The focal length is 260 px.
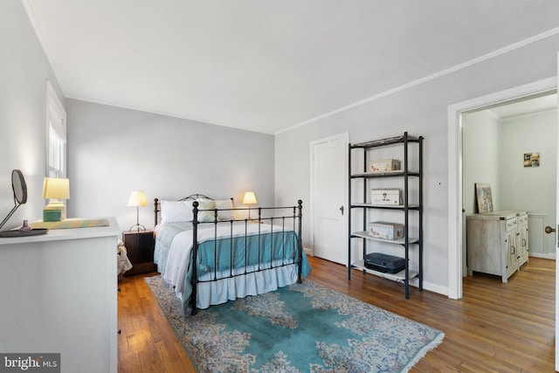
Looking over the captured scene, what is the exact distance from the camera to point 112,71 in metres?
2.93

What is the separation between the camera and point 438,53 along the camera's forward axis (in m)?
2.54

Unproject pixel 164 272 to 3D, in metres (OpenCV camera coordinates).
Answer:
(-1.42, 1.06, 3.17)

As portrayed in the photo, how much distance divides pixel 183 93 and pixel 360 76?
235cm

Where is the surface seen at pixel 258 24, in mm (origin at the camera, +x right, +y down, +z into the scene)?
(-168, -1333, 2109)

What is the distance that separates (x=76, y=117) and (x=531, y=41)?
543 centimetres

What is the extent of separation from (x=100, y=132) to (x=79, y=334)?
11.4 ft

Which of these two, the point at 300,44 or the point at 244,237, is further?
the point at 244,237

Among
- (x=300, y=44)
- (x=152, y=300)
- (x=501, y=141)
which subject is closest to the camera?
(x=300, y=44)

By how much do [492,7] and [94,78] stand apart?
3996 millimetres

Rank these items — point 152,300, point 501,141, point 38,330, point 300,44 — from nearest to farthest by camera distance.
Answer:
point 38,330 → point 300,44 → point 152,300 → point 501,141

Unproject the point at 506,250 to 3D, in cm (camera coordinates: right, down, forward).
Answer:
(299, 84, 339)

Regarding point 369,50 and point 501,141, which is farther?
point 501,141

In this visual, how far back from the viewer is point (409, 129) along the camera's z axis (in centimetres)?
327

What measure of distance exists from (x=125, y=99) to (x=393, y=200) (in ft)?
13.2

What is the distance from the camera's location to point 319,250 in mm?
4602

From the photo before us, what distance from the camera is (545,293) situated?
2969 mm

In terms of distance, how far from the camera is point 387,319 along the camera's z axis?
237cm

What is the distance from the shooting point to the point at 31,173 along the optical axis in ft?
6.93

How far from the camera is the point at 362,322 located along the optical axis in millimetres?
2311

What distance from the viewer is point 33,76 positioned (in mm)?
2143

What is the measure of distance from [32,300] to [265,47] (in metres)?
2.45

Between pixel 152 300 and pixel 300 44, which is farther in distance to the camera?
pixel 152 300
